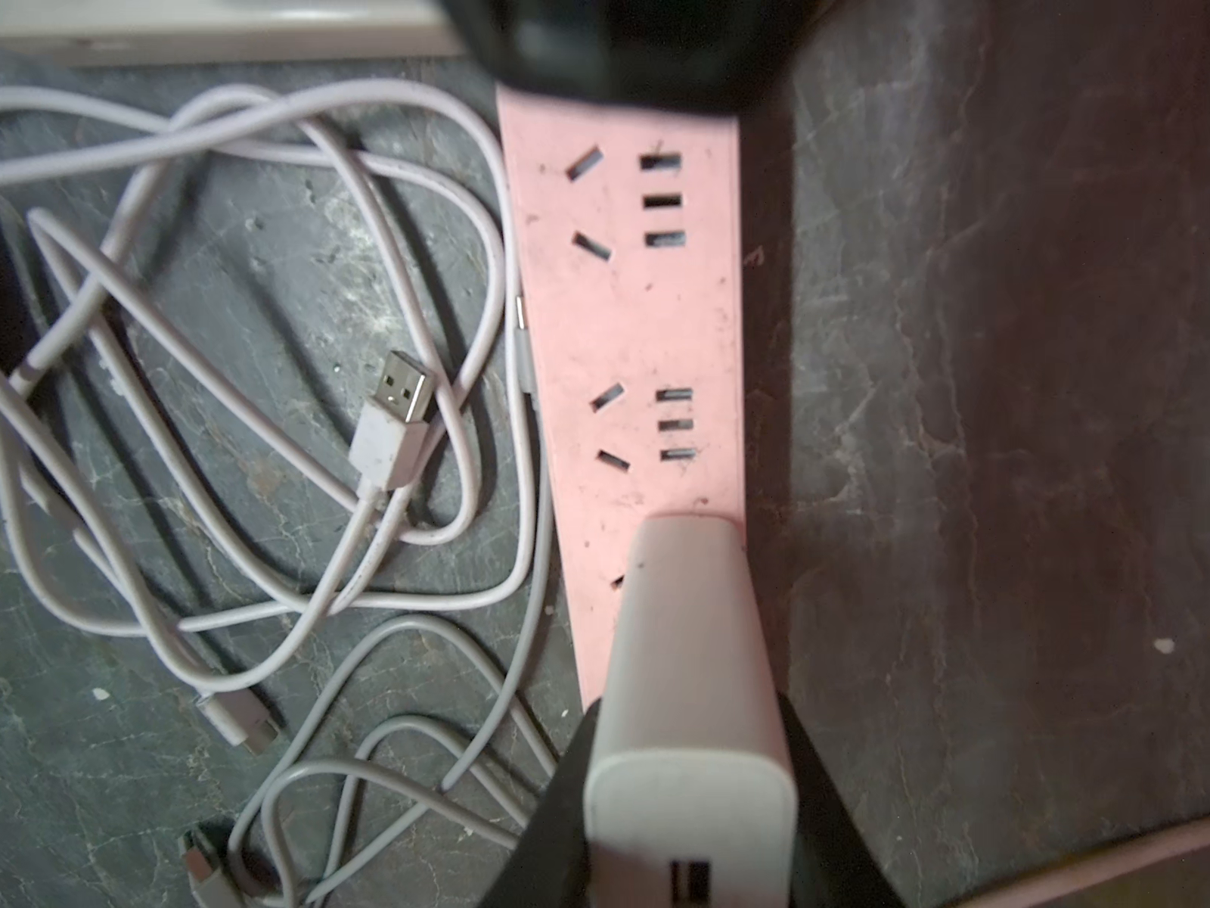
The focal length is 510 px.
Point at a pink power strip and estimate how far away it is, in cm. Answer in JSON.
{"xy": [624, 181], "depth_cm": 9.6}
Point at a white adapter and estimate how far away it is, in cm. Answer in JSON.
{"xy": [690, 802], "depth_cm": 6.1}
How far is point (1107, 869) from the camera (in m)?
0.193
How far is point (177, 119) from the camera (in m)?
0.109
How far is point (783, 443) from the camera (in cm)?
14.3
